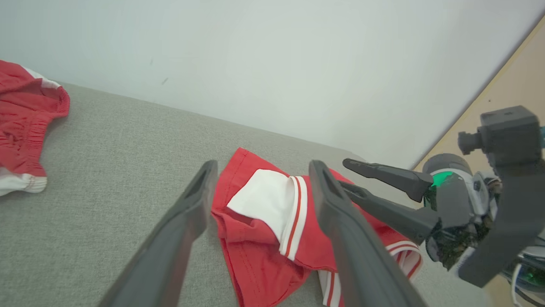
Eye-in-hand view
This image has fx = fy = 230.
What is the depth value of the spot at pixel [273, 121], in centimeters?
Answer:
69
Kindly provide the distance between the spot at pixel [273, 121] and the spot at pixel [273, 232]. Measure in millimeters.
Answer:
487
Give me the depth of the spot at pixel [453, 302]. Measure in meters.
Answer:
0.39
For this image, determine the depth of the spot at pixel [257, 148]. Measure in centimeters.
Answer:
44
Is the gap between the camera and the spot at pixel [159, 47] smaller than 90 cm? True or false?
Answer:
true
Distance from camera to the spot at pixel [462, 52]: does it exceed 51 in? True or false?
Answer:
false
